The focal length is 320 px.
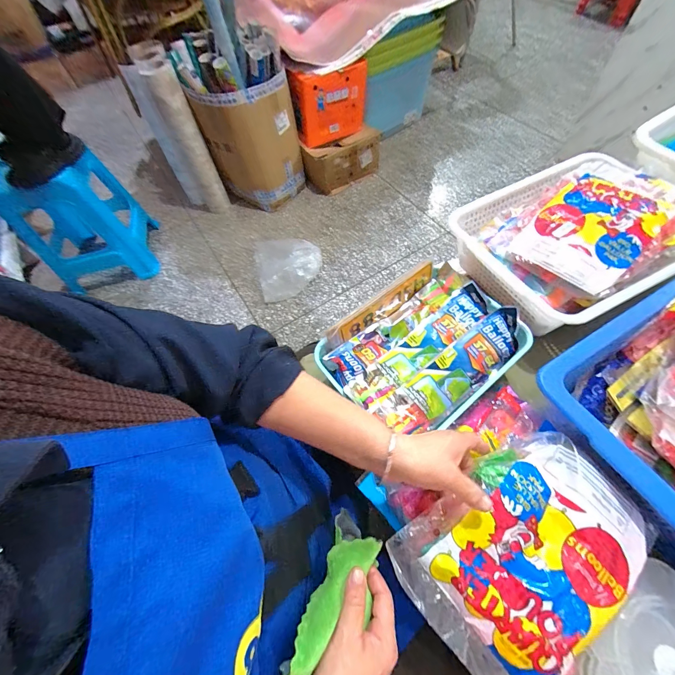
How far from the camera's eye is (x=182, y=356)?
27.5 centimetres

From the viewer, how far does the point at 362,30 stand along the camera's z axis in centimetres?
154.1

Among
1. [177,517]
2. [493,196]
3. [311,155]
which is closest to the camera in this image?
[177,517]

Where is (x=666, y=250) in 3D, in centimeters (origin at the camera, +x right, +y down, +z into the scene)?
(51.8, -13.7, 50.6)

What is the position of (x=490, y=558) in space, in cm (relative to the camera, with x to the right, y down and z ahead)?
(16.1, 23.3, 33.9)

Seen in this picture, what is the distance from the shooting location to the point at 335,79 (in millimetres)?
1489

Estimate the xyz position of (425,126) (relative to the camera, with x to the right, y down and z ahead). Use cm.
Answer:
(53.6, -128.3, 195.2)

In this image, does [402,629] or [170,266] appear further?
[170,266]

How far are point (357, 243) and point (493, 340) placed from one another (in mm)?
1072

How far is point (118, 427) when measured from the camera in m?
0.195

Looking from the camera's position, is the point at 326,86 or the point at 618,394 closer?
the point at 618,394

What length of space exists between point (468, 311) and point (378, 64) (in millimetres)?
1691

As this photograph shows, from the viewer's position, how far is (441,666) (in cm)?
40.8

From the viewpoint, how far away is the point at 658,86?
4.226 feet

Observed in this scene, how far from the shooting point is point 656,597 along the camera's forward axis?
34.8 cm

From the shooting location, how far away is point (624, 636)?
13.29 inches

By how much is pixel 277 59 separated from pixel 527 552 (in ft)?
5.848

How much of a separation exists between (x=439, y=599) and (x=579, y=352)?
333 mm

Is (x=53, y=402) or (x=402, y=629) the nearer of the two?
(x=53, y=402)

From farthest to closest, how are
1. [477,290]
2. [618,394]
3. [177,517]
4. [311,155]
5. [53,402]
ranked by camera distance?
[311,155], [477,290], [618,394], [177,517], [53,402]

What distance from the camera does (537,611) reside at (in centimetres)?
31.6

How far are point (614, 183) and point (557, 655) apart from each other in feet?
2.282

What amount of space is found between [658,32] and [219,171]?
1.890 m
